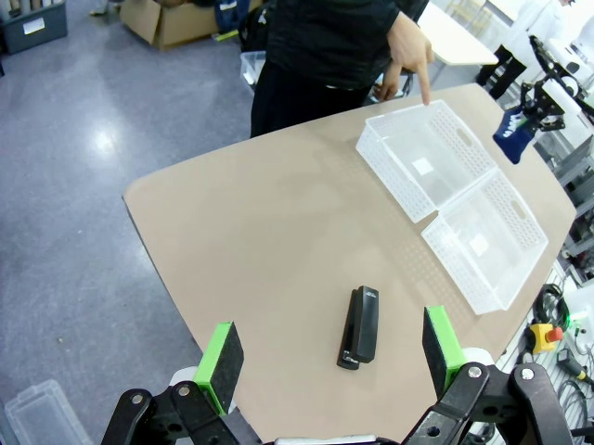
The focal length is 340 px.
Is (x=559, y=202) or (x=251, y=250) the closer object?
(x=251, y=250)

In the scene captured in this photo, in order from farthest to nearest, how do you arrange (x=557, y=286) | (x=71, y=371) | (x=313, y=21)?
(x=71, y=371), (x=557, y=286), (x=313, y=21)

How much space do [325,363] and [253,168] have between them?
33.2cm

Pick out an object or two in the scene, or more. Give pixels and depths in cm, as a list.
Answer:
- stapler (359, 326): 43.4 cm

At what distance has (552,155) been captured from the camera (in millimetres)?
2297

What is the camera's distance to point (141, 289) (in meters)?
1.221

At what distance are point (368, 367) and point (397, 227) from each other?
260mm

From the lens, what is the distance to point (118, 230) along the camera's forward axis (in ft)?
4.264

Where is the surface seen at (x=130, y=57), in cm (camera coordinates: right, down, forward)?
(-108.7, -110.5, 181.1)

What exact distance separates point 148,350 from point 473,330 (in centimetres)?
109.0

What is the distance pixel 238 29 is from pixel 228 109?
0.730 m

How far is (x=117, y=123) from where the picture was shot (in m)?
1.553

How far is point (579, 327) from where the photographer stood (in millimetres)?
755

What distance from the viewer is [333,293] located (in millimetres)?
498

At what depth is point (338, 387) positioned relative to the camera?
17.07 inches

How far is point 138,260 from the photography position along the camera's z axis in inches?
50.12

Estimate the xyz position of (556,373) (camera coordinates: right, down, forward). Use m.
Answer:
(0.774, 0.435, 0.722)

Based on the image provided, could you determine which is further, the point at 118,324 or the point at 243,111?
the point at 243,111
